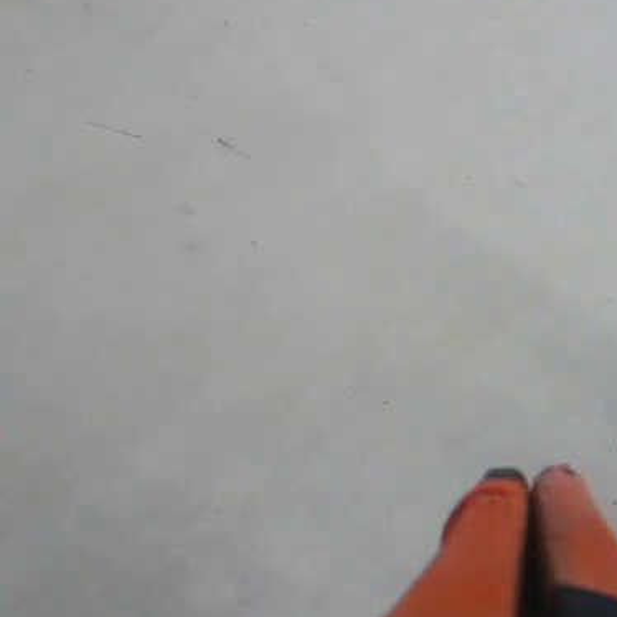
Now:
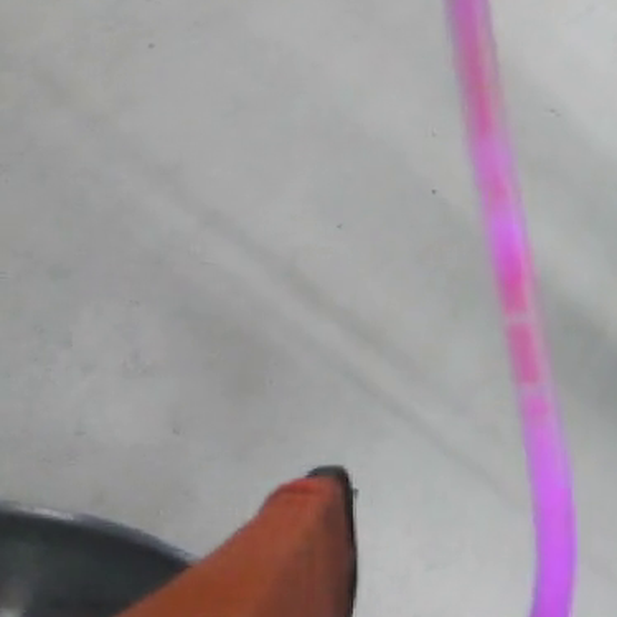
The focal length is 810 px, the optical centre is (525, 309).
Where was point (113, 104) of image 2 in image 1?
[342, 464]
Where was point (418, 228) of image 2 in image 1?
hidden
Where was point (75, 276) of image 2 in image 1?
[311, 614]
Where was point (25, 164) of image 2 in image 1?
[279, 521]
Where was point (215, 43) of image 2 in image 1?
[417, 403]
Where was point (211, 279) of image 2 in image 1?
hidden
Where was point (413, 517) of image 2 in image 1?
out of view
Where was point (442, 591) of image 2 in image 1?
out of view
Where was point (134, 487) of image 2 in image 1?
out of view
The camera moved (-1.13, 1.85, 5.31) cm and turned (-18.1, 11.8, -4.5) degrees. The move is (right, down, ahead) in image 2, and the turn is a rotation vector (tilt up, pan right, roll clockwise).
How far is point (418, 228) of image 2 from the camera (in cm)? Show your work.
In image 1: hidden, so can't triangulate
Estimated depth ~ 33.2 cm
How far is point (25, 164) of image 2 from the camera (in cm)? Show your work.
In image 1: (279, 521)
Lens distortion: too large to triangulate
Estimated depth ~ 26.1 cm
